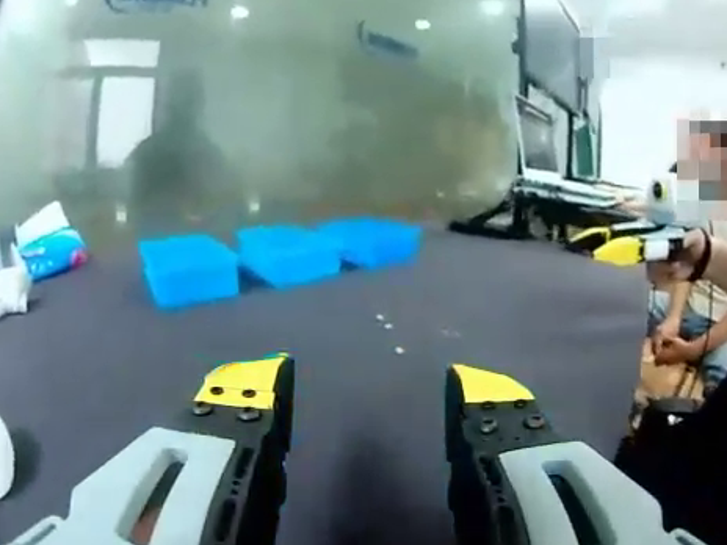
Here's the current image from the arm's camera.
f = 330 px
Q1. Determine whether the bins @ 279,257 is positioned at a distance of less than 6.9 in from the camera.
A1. No

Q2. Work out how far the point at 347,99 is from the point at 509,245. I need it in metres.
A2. Just about 0.535 m.

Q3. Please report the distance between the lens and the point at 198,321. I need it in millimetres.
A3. Roughly 333 mm.

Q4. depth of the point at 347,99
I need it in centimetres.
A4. Somewhere near 74.7 cm.

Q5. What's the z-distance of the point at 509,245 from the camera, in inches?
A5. I'd estimate 28.5 in.

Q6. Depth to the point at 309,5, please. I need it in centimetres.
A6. Looks like 59.3 cm.

